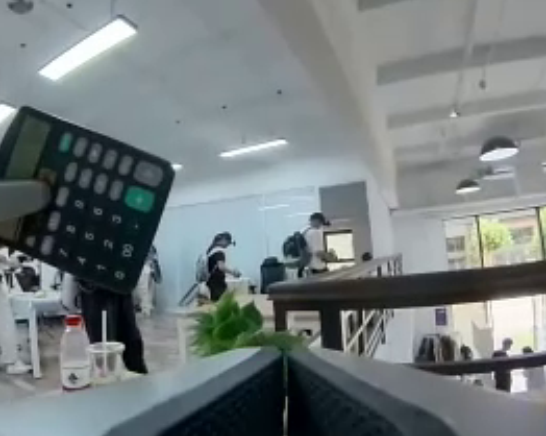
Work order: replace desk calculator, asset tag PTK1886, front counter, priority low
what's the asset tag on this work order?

PTK1886

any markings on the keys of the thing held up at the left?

Yes, some of its dark keys have light-coloured digits printed on them.

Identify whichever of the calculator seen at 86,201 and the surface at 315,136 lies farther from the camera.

the surface at 315,136

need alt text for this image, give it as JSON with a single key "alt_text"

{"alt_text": "Wrist-camera view of a bright indoor space with a dark object held up at the left, a leafy plant near the bottom and people standing in the background."}

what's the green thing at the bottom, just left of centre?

It's a leafy green plant.

